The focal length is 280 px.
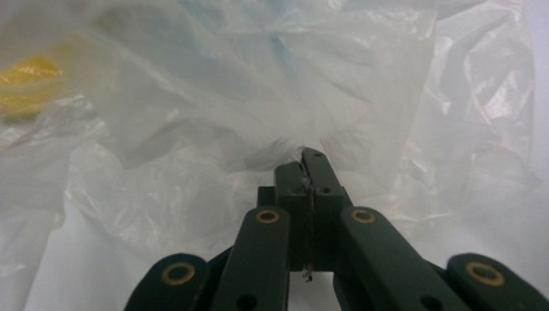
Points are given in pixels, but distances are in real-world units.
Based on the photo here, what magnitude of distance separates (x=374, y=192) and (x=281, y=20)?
0.118 meters

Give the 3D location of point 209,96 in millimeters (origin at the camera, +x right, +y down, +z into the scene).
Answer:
(-39, -35, 167)

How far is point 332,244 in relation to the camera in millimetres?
80

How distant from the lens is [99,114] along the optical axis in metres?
0.166

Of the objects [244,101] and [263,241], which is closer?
[263,241]

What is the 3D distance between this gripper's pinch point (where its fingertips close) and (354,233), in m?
0.049

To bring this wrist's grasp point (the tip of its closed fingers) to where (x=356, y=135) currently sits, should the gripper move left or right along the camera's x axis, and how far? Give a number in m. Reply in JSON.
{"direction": "right", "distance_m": 0.039}

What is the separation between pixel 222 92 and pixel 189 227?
7.9 cm

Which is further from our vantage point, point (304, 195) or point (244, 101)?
point (244, 101)

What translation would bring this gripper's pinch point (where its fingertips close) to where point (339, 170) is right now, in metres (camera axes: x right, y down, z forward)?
(0.028, 0.002, 0.046)

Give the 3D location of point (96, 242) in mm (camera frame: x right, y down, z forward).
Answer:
(-86, 43, 136)

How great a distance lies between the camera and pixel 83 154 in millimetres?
162

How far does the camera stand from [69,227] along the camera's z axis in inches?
5.61

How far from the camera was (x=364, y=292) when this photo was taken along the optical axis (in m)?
0.060

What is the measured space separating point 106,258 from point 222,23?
144mm

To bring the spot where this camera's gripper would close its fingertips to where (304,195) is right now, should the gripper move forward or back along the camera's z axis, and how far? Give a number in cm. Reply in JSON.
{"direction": "back", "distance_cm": 3.2}

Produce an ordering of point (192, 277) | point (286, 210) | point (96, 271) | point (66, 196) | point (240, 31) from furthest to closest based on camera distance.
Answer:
point (240, 31), point (66, 196), point (96, 271), point (286, 210), point (192, 277)

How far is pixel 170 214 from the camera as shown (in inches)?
5.65

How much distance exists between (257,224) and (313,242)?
2.0 centimetres

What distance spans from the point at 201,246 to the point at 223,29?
0.128 m

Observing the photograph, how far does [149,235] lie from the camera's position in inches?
5.38

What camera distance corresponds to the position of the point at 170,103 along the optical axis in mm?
167

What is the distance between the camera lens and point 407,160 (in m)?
0.160

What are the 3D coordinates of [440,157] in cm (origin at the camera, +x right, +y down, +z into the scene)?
(9.5, 0.1, 16.0)

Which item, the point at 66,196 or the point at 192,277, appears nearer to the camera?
the point at 192,277

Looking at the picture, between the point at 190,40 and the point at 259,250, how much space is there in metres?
0.152

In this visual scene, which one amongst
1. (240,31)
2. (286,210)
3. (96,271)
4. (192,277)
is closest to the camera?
(192,277)
